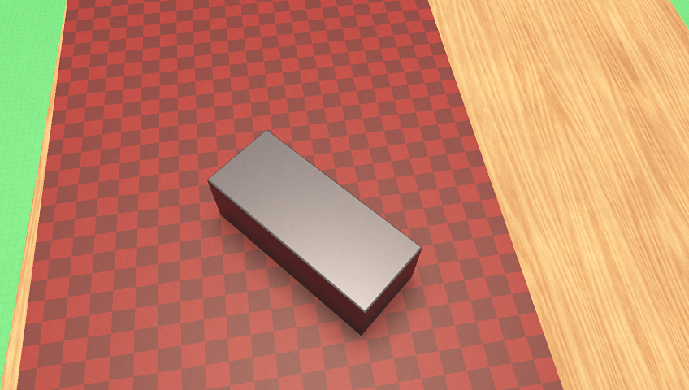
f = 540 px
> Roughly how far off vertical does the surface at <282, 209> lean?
about 90°
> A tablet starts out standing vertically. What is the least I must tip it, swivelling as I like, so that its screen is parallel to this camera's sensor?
about 60°
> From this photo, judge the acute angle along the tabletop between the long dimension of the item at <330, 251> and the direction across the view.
about 41°
